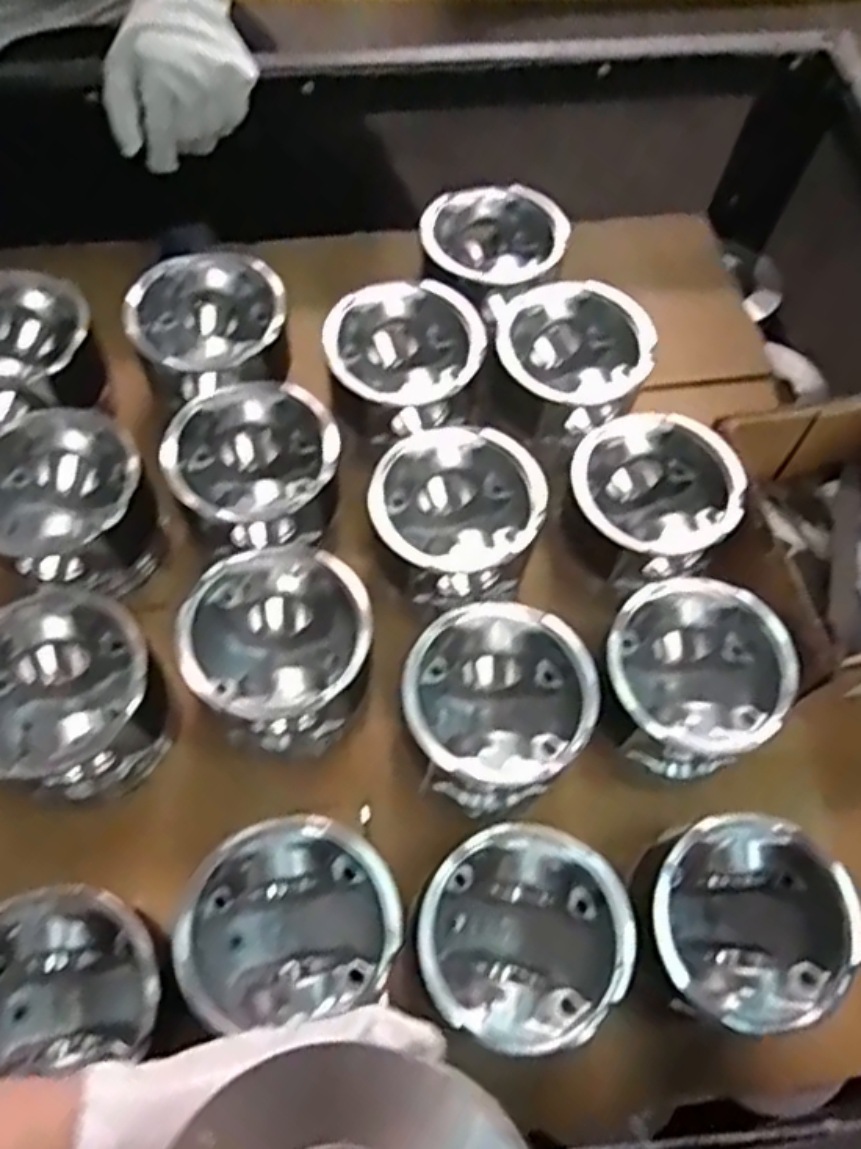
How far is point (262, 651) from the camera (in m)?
0.515
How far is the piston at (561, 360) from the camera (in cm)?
68.1
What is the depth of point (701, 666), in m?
0.527
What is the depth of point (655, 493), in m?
0.585
